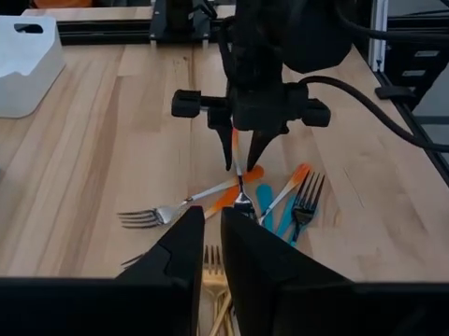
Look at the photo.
how far left or right do the fingers have to go to be in line with the dark fork @ (308,197)
=> right by 0.139 metres
Measure the gap from the fingertips to the blue handle @ (264,189).
=> 0.291 metres
Does the TCP fall short of the dark fork @ (308,197) after 0.2 metres along its heading? (yes/no)
=> yes
